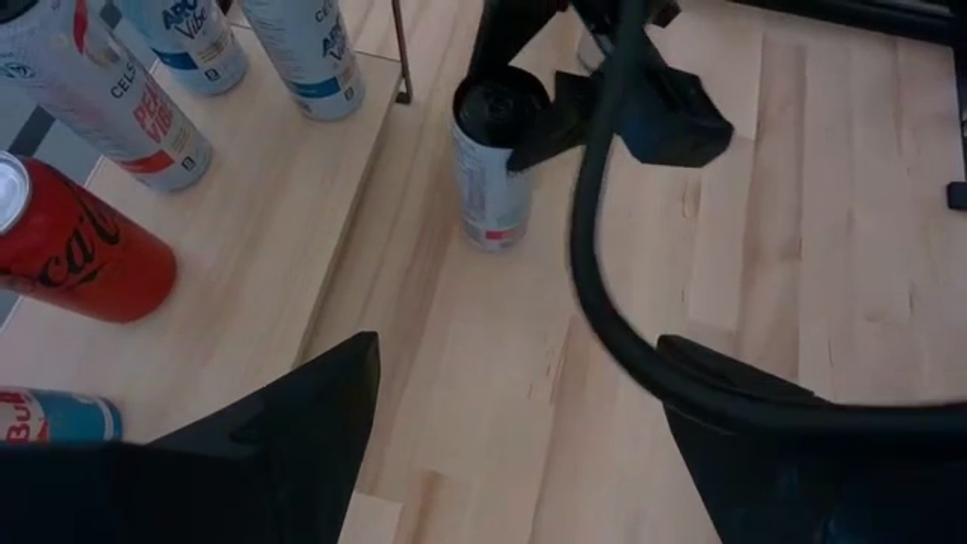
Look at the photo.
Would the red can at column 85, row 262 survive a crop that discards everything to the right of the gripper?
Yes
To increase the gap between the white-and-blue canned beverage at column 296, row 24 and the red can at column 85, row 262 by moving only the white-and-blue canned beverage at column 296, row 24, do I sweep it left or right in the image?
Right
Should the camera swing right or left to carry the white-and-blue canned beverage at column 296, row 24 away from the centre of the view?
Right
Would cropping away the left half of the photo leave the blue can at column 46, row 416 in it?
No
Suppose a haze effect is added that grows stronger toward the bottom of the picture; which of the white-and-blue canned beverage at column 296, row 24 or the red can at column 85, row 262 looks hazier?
The red can
